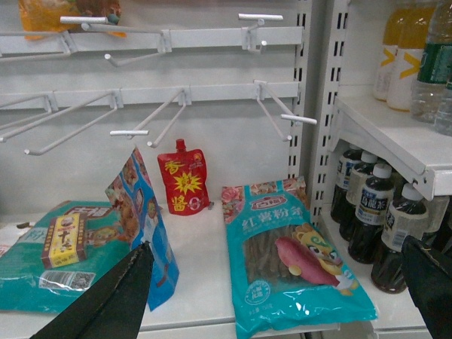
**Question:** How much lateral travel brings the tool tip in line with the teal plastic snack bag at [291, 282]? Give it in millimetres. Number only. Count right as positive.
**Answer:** 62

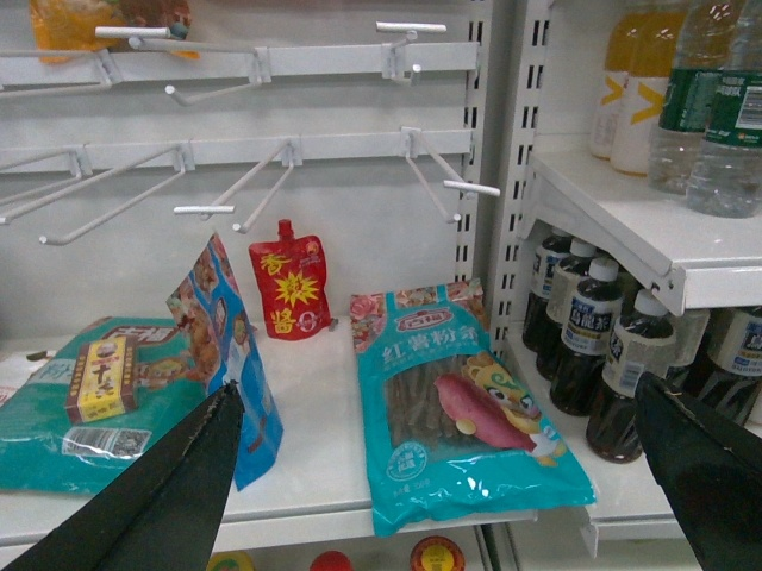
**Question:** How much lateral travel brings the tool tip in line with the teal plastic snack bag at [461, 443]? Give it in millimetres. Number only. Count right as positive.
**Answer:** 62

